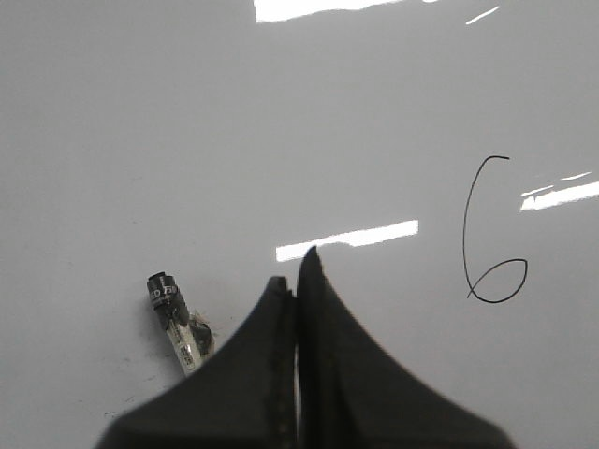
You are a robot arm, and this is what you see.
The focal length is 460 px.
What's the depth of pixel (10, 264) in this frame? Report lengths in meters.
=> 0.351 m
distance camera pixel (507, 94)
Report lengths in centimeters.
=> 42.3 cm
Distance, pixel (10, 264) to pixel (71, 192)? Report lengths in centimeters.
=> 6.9 cm
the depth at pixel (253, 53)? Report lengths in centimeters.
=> 39.9 cm
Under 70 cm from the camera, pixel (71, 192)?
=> Yes
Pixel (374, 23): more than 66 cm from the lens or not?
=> No
